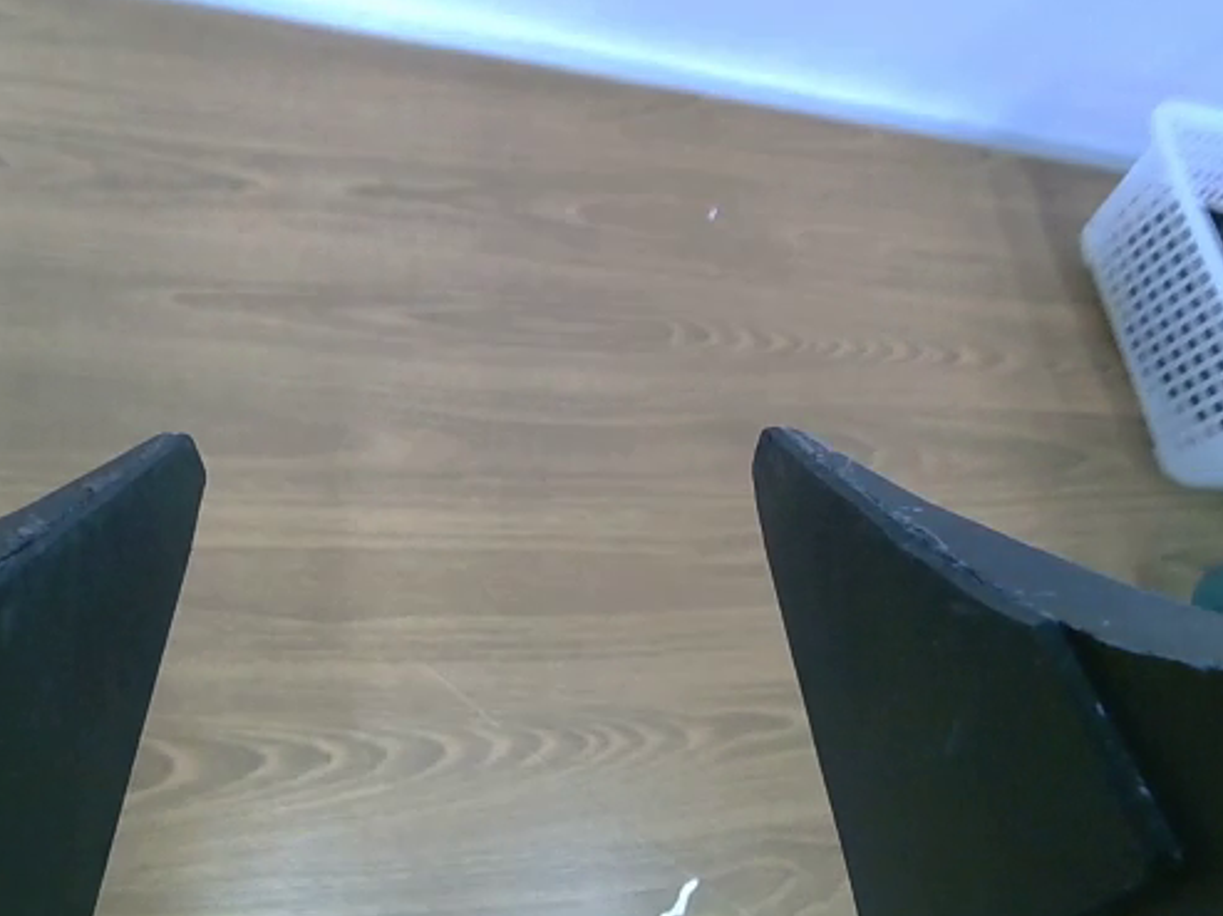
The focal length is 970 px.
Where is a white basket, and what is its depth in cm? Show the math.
Position in the image: (1174, 296)
Opposite edges: (1175, 103), (1175, 480)
Size in the image = 480 - 103 = 377 px
True size ≈ 24.5 cm
Depth = focal length · true size / size in the image = 970 · 24.5 / 377 = 63.0 cm
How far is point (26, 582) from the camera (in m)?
0.09
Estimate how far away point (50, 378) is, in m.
0.45
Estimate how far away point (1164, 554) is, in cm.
59.1
